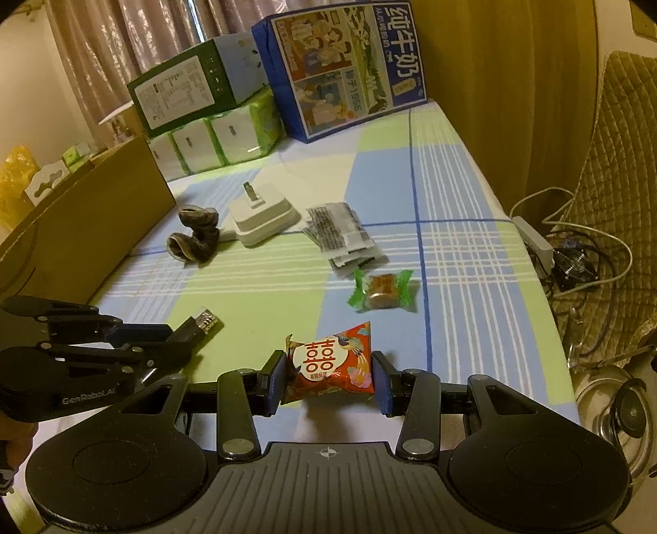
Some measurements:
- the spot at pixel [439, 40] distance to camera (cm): 44.7
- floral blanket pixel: Not found.
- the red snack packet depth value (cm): 13.2
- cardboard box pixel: [81, 230]
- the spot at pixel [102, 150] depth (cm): 109.0
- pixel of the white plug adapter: [262, 217]
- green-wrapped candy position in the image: [382, 290]
